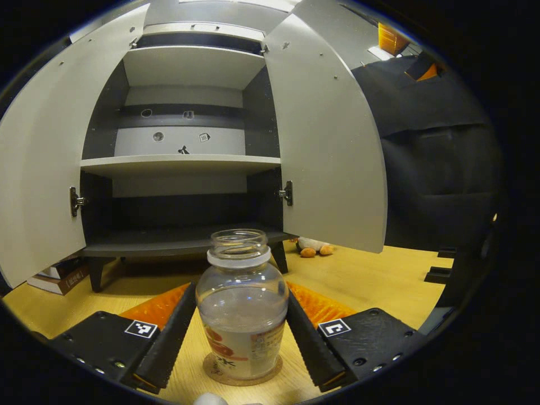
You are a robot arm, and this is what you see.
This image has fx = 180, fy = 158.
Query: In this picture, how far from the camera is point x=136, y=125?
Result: around 0.449 metres
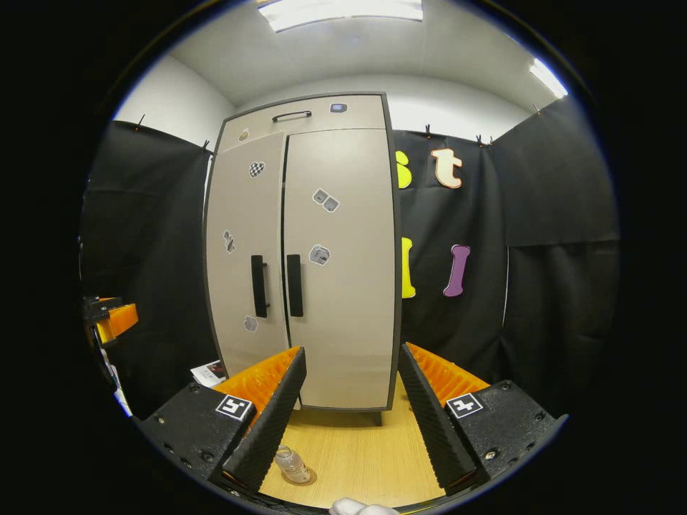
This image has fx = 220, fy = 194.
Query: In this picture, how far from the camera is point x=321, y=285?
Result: around 0.458 metres
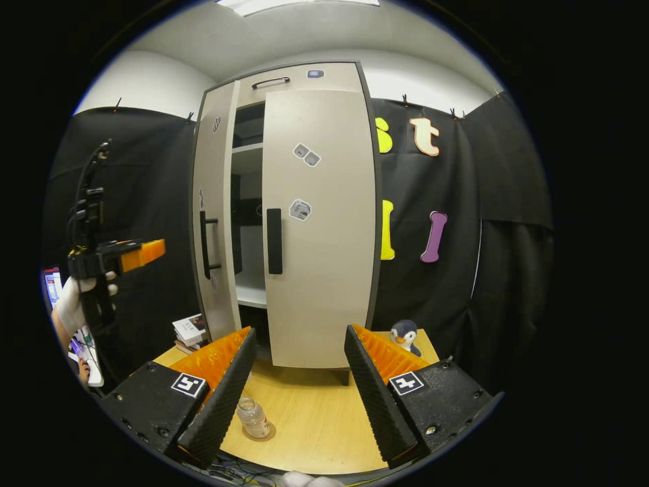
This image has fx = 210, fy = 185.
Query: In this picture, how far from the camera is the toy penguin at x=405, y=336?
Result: around 0.534 metres
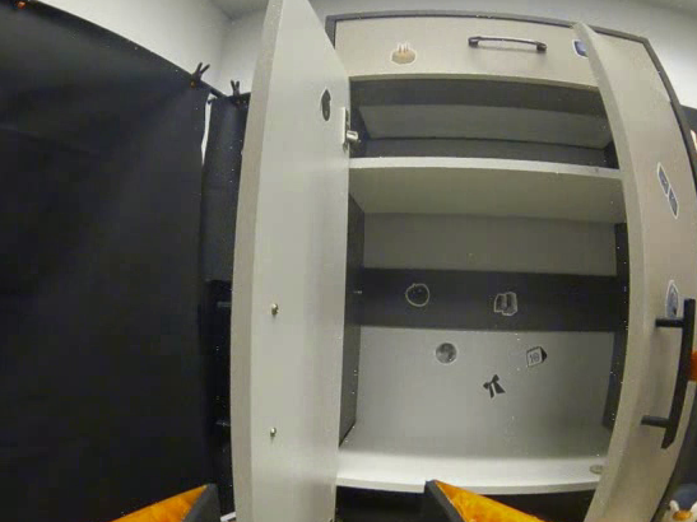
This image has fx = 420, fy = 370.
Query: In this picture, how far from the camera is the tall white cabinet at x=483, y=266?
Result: around 0.693 metres
